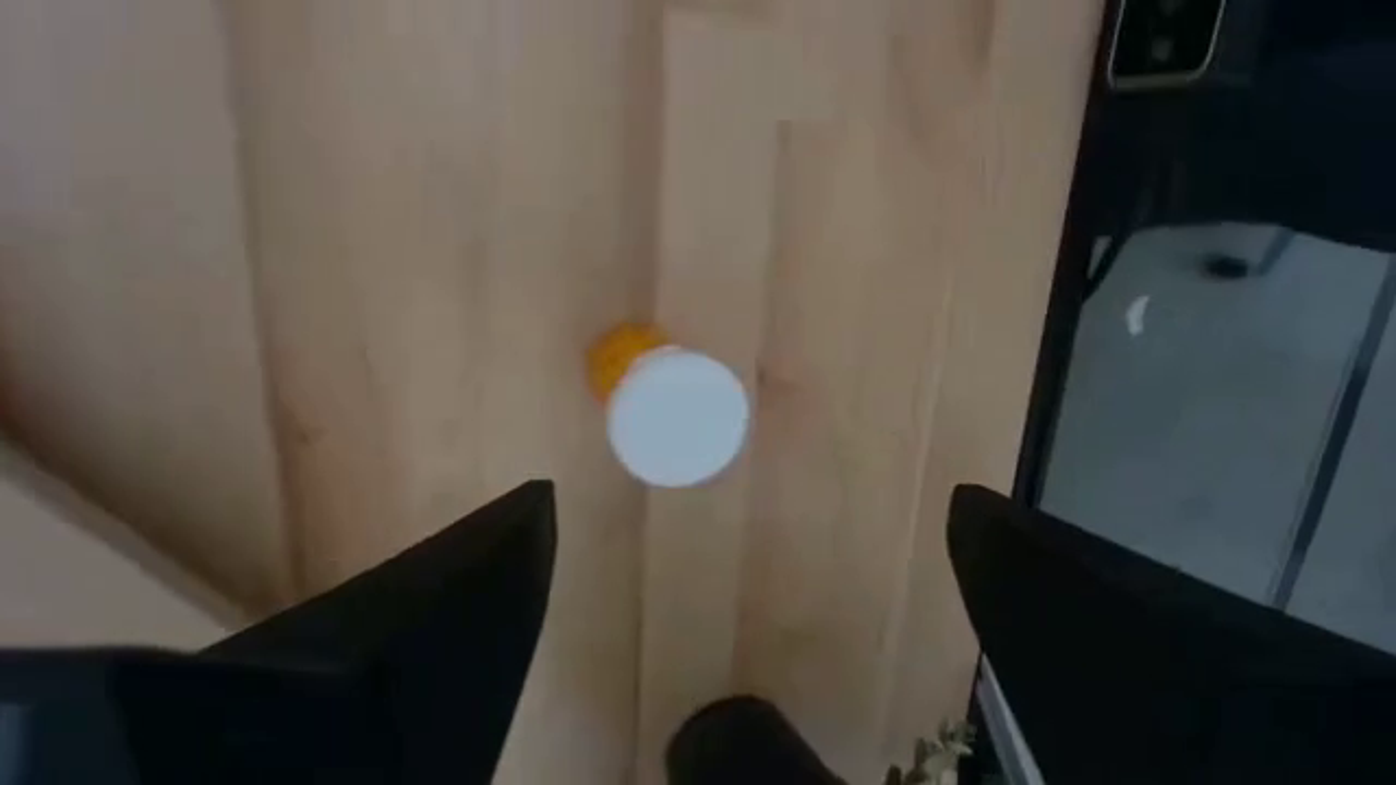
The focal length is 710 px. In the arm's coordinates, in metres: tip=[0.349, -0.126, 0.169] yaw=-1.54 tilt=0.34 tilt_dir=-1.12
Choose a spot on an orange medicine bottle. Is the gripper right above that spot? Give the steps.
Orange medicine bottle: at (670, 411)
Spot straight below the gripper: (622, 385)
Gap right in the image ≈ 0.015 m
Gap up in the image ≈ -0.008 m
Image right, in the arm's axes = (cos(yaw), sin(yaw)) = (cos(-1.54), sin(-1.54)) = (0.031, -1.000)
Image up, in the arm's axes = (-sin(yaw), cos(yaw)) = (1.000, 0.031)
Move = gap right × image right + gap up × image up = 0.015 × (0.031, -1.000) + (-0.008) × (1.000, 0.031) = (-0.008, -0.015) m
Target = tip + move = (0.349, -0.126) + (-0.008, -0.015) = (0.341, -0.141) m
Distance to move = √((-0.008)² + (-0.015)²) = 0.017 m
Lined up (within 0.02 m)? 0.017 < 0.02, so yes
